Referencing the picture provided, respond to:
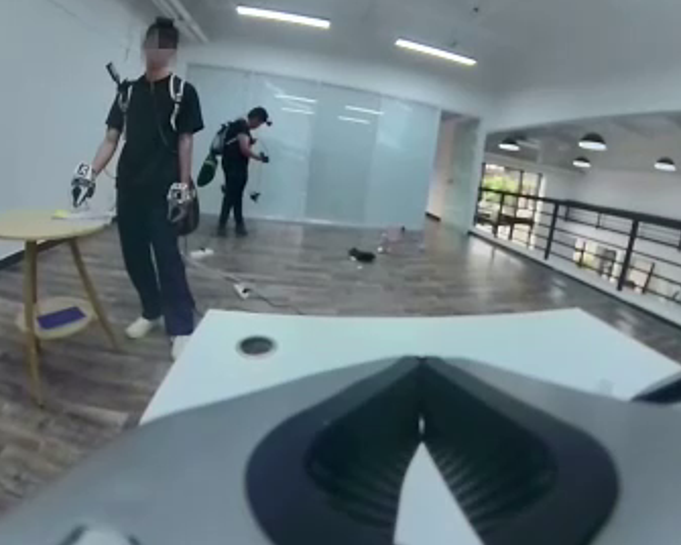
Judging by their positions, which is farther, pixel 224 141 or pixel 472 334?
pixel 224 141

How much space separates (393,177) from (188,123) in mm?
3783

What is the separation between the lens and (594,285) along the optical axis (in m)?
2.72

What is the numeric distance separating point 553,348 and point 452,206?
17.800 feet

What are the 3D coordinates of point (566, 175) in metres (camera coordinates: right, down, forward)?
(3.648, -1.502, 3.987)

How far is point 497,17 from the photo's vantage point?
2944 mm

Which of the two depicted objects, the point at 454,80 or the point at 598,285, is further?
the point at 454,80

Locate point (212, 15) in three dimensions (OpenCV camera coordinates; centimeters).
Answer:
(-212.8, -363.7, 364.1)

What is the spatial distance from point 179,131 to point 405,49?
14.020ft

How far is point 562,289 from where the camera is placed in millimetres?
2750

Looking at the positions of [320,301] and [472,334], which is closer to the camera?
[472,334]

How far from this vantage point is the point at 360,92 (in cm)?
426.4

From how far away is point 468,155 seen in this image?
488.4cm

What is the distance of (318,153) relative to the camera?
4.51 meters

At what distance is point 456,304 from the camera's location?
2432mm

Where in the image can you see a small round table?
(43, 232)

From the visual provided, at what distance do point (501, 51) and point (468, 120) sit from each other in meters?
1.37

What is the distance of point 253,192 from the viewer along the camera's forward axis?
457.4cm
